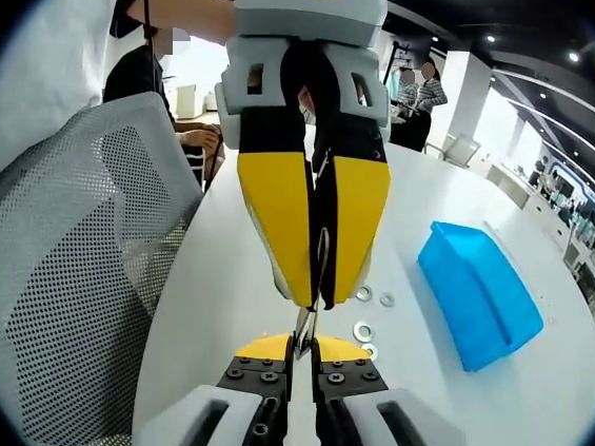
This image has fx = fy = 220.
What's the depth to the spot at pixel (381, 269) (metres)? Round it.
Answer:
0.22 m
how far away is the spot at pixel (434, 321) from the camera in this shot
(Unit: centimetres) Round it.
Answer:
17 cm
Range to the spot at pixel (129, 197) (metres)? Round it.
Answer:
0.18 m
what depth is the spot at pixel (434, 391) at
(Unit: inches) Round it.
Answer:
5 in
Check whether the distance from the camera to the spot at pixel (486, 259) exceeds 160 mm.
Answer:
yes
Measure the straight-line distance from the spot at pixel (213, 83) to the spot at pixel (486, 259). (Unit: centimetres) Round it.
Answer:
471 cm
